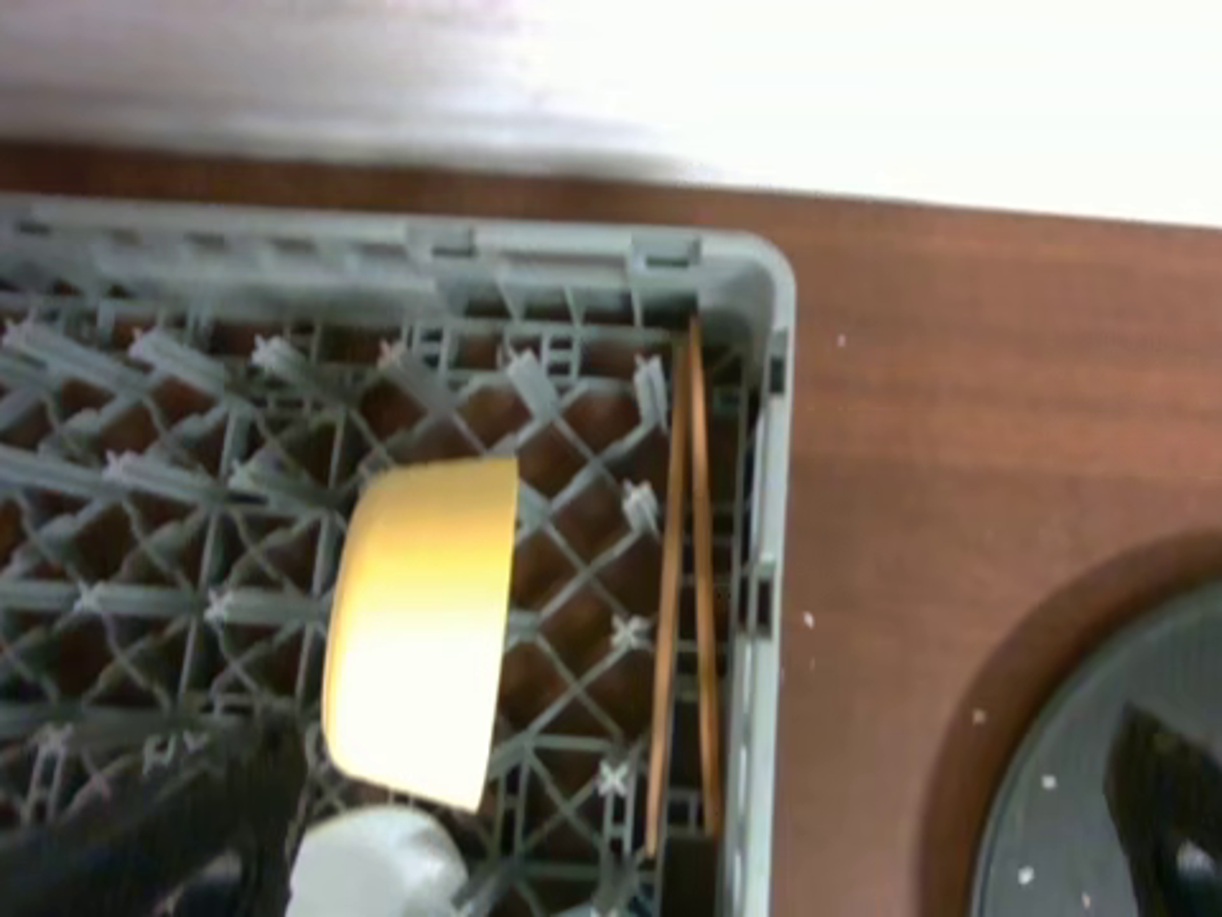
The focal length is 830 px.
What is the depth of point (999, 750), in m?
0.401
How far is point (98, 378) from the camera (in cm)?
39.5
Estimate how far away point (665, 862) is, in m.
0.375
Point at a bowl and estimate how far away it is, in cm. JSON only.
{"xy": [421, 625], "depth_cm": 24.0}
